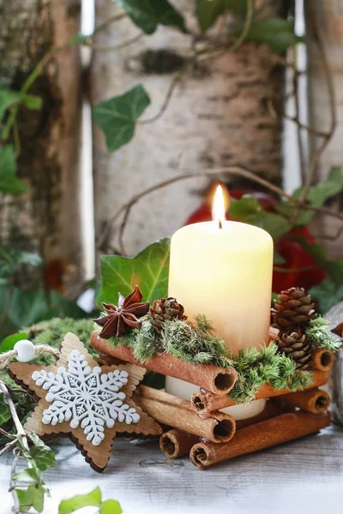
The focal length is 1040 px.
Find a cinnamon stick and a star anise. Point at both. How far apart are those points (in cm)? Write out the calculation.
Cinnamon stick: at (175, 367), depth: about 60.3 cm
Star anise: at (123, 315), depth: about 61.7 cm
Offset in the image plane: about 4.3 cm
Depth offset = 61.7 - 60.3 = 1.4 cm
Total distance = sqrt(offset in the image plane^2 + depth offset^2) = sqrt(4.3^2 + 1.4^2) = 4.5 cm
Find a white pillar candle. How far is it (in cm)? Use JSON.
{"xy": [224, 278], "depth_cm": 60.6}
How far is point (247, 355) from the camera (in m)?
0.60
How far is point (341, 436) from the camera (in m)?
0.66
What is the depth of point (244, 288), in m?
0.61
